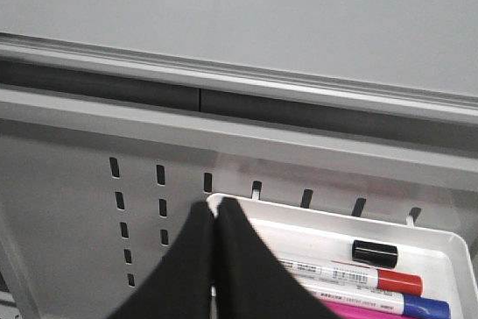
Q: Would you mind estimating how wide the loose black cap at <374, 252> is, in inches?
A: 0.7 in
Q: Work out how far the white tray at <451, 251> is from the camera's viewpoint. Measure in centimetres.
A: 34.2 cm
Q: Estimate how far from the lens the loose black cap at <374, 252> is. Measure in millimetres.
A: 344 mm
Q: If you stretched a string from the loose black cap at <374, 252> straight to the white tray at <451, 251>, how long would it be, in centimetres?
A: 6.0 cm
